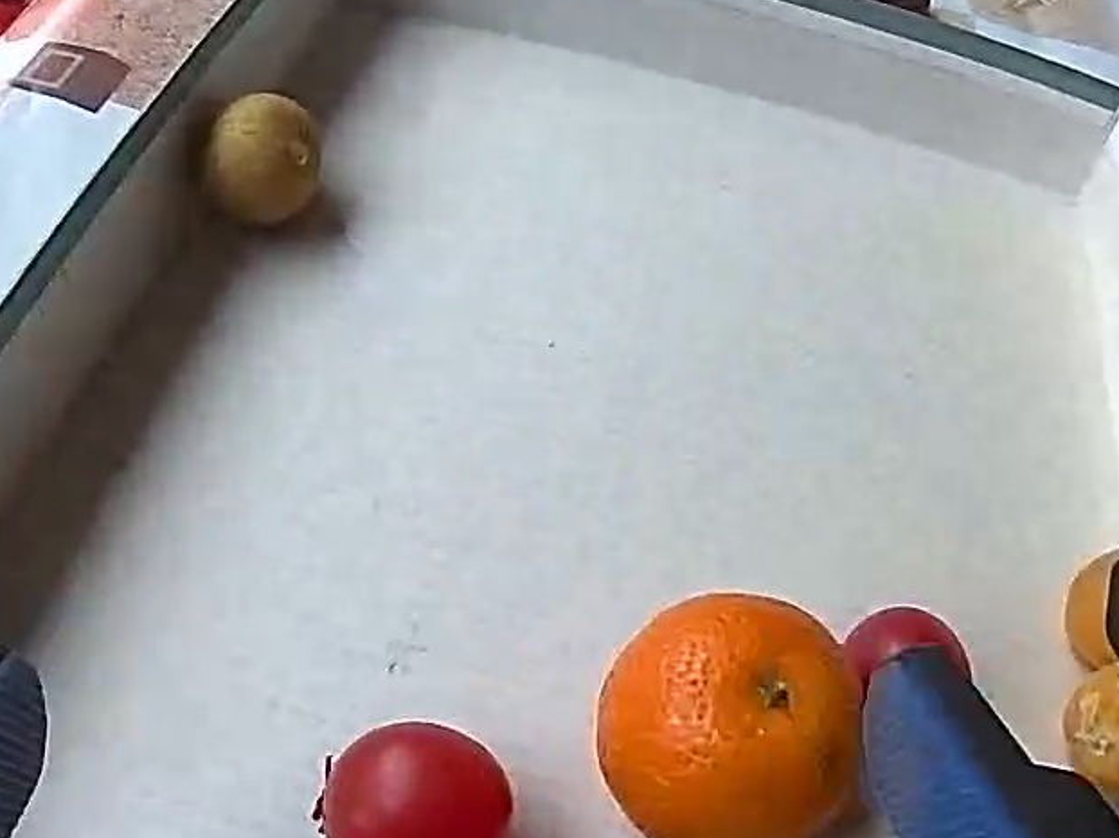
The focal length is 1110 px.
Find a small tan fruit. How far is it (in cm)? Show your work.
Pixel: (265, 144)
Endpoints: (260, 92), (260, 225)
Apparent span = 225 - 92 = 133 px
Real span ~ 2.7 cm
Distance = focal length * real span / apparent span = 1110 * 2.7 / 133 = 22.5 cm
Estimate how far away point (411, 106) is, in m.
0.256
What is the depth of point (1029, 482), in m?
0.200
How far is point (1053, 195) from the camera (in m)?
0.260
